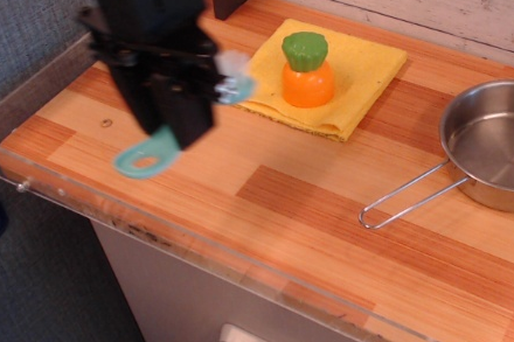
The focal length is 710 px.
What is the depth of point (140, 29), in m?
0.342
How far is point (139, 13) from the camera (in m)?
0.338
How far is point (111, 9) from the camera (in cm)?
34.5
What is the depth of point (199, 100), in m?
0.378
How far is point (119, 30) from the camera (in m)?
0.353
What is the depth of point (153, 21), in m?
0.345
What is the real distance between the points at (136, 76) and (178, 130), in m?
0.038
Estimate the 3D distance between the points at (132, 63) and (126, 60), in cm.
0.4
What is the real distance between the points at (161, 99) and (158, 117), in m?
0.041
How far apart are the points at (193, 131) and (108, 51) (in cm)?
6.0
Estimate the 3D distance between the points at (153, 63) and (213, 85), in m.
0.044
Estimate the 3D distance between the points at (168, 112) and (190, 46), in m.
0.048
